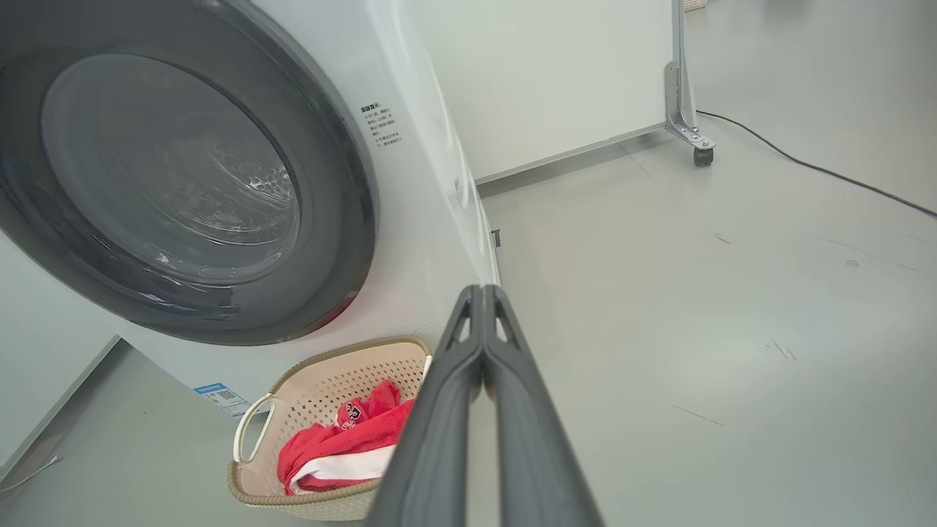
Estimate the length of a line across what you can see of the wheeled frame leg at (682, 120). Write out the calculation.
Actual span: about 24.2 cm
Endpoints: (664, 80), (704, 166)
Span in the image = sqrt((704 - 664)^2 + (166 - 80)^2) = 95 px
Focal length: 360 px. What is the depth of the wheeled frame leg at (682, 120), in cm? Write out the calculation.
Distance from the camera = focal length * actual span / span in the image = 360 * 24.2 / 95 = 91.7 cm
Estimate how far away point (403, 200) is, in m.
0.419
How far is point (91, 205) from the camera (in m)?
0.418
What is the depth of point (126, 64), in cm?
32.9
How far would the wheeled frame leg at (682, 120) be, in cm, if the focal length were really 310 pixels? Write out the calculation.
Distance from the camera = focal length * actual span / span in the image = 310 * 24.2 / 95 = 79.0 cm
